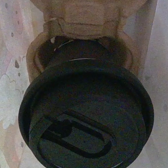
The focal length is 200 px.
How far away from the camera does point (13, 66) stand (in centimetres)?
16.6

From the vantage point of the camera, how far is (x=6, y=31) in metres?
0.15

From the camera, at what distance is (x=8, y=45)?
0.15m

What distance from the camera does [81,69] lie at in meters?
0.11

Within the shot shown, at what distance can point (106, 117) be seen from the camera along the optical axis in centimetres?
10.8

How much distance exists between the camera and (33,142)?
11.5 cm

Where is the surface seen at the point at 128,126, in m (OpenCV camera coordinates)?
(0.025, 0.023, 0.111)

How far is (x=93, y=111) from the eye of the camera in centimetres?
10.6

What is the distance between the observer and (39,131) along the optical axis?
112mm

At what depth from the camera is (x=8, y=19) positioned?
0.15m
